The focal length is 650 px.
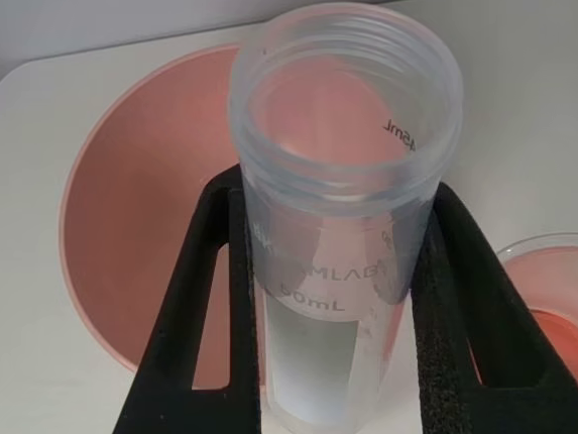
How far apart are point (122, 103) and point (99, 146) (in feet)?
0.072

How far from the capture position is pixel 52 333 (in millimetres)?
342

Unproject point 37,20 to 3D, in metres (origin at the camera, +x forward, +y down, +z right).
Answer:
(0.360, -0.110, -0.141)

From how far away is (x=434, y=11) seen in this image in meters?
0.358

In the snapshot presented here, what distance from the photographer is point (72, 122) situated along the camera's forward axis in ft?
1.247

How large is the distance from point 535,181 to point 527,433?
0.267 metres

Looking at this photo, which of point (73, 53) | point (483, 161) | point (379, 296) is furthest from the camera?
point (73, 53)

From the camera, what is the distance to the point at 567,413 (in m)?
0.075

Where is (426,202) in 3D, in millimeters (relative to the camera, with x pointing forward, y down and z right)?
(103, -2, 21)

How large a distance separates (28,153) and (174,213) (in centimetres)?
11.5

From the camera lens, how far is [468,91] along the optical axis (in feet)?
1.114

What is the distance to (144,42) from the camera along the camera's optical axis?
0.386 meters

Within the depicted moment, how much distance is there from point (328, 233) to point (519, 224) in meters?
0.236

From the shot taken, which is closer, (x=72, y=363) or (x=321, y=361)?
(x=321, y=361)

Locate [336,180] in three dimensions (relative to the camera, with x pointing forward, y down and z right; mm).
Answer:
(93, -5, 7)

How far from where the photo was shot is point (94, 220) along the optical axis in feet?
0.947

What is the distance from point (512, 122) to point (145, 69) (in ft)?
0.681

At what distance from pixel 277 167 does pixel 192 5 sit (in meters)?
0.291

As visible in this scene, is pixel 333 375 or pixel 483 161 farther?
pixel 483 161

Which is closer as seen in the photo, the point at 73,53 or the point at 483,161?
the point at 483,161

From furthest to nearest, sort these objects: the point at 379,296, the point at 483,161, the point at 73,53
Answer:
the point at 73,53
the point at 483,161
the point at 379,296

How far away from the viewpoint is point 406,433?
0.295 meters

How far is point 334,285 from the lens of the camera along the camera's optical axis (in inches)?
4.36
